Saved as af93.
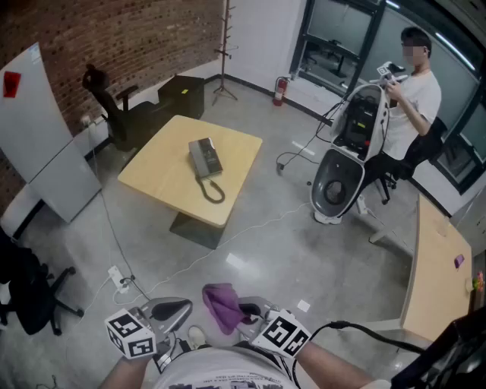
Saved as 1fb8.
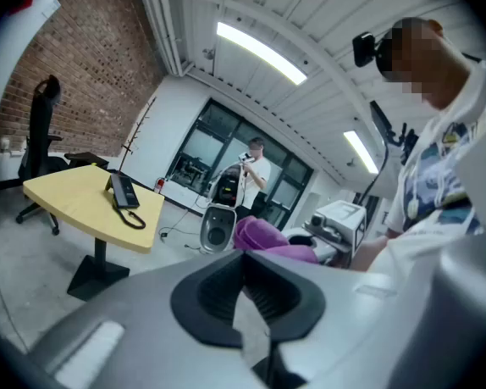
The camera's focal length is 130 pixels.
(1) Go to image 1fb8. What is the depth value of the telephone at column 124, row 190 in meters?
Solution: about 0.46 m
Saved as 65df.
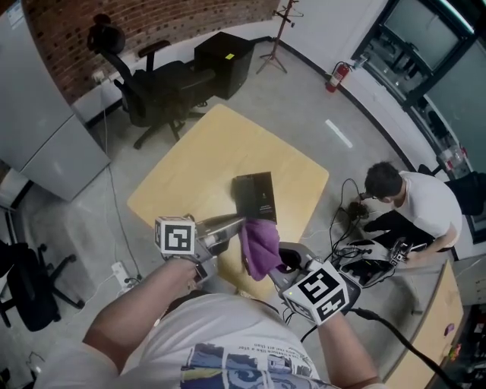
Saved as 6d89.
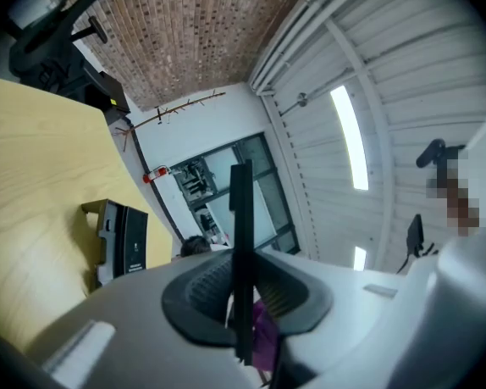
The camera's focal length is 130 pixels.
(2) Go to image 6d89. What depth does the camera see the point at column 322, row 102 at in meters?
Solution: about 1.40 m
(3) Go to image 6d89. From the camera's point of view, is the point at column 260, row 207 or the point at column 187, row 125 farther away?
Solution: the point at column 260, row 207
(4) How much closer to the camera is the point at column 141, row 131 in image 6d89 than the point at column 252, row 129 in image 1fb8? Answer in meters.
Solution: 1.16 m
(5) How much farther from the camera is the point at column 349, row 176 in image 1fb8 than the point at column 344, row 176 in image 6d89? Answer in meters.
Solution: 1.43 m
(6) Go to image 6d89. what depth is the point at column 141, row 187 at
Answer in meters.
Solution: about 1.71 m
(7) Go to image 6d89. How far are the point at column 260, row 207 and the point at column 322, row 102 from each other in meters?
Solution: about 2.35 m
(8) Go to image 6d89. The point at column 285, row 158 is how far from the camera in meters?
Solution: about 2.52 m
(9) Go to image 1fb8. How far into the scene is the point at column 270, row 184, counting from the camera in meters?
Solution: about 3.32 m
